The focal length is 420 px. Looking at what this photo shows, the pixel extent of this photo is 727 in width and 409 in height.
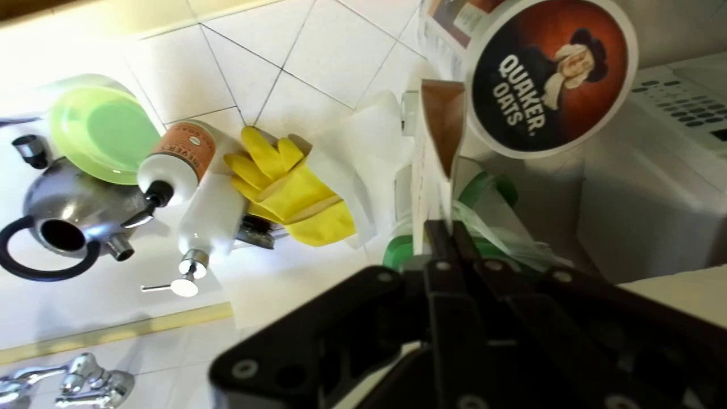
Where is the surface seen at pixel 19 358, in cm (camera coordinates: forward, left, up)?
(86.8, 72.3, -31.6)

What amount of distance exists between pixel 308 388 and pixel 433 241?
0.246 ft

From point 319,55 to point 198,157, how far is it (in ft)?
0.66

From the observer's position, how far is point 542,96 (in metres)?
0.33

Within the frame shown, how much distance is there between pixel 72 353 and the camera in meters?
0.84

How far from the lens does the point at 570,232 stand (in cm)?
71.8

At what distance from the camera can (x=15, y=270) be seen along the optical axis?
25.74 inches

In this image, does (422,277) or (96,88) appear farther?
(96,88)

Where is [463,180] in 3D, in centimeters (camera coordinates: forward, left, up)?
(51.0, -11.8, 3.1)

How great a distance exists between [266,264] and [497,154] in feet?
1.39

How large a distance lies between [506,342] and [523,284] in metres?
0.02

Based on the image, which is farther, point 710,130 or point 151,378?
point 151,378

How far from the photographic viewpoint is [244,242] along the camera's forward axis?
2.074 feet

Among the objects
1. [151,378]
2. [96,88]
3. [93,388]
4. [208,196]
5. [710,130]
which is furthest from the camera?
[151,378]

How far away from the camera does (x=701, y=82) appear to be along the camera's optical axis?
48.0cm

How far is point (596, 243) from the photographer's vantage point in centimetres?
63.7

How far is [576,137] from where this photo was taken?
345 mm

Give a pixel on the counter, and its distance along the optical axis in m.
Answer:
[335, 48], 0.526 m
